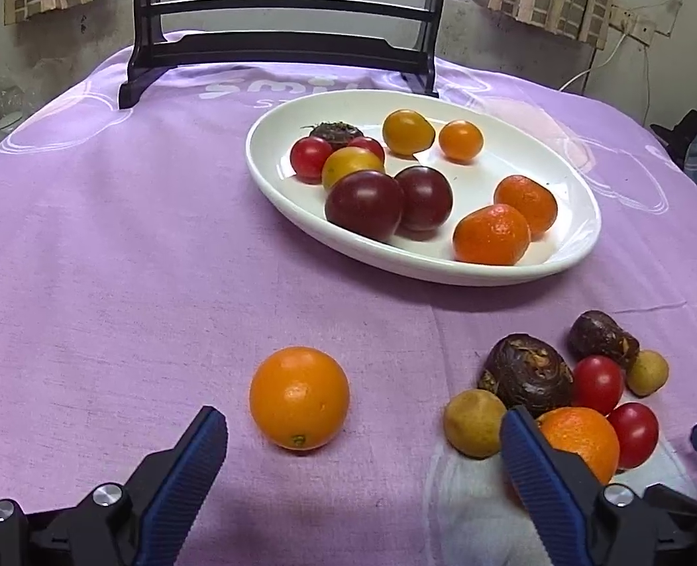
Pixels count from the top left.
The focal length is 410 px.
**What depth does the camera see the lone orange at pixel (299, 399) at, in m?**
The depth of the lone orange at pixel (299, 399) is 0.132m.

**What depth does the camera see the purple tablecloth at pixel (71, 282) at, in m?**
The depth of the purple tablecloth at pixel (71, 282) is 0.189m.

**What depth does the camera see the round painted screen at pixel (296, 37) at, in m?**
The depth of the round painted screen at pixel (296, 37) is 0.417m.

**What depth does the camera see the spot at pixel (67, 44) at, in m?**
The depth of the spot at pixel (67, 44) is 0.822m.

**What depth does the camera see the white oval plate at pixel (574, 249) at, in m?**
The depth of the white oval plate at pixel (574, 249) is 0.214m.

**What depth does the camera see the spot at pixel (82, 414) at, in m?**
The depth of the spot at pixel (82, 414) is 0.142m.

